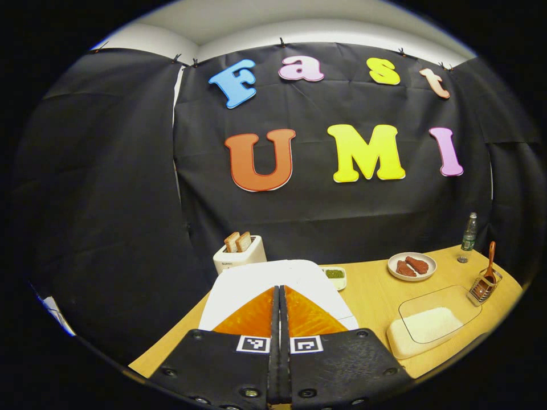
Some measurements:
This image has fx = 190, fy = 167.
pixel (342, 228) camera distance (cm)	77
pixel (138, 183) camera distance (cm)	61
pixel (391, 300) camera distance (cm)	38
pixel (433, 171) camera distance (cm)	63
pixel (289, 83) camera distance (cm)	70
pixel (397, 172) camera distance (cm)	69
